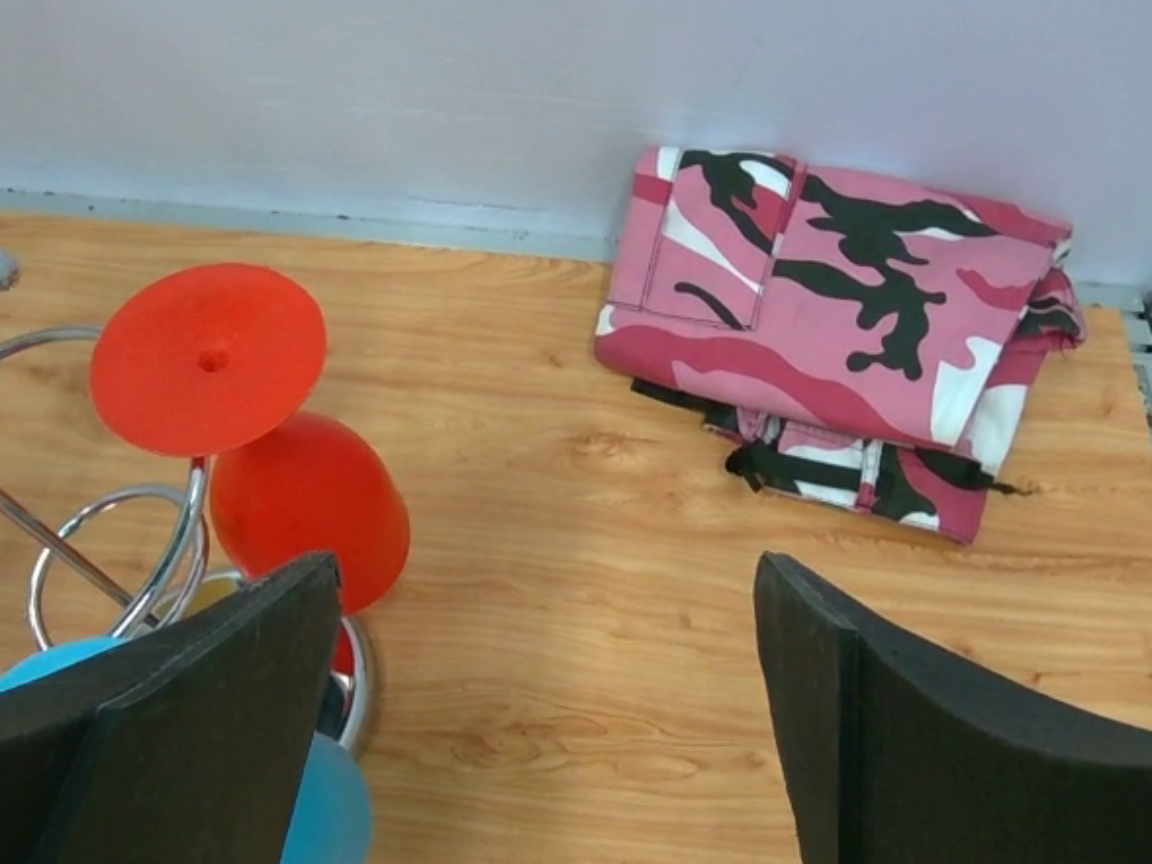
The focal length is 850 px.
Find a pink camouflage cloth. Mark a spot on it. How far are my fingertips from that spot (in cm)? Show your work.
Where the fingertips would meet: at (544, 576), depth ≈ 14.9 cm
Pink camouflage cloth: at (843, 304), depth ≈ 49.6 cm
Forward = object depth - fingertip depth = 49.6 - 14.9 = 34.7 cm
Right of the fingertips ≈ 16.3 cm
Down from the fingertips ≈ -11.4 cm
Total distance = sqrt(forward^2 + right^2 + down^2) = sqrt(34.7^2 + 16.3^2 + (-11.4)^2) = 40.0 cm
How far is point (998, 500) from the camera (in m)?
0.522
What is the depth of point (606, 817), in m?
0.433
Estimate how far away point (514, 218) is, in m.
0.627
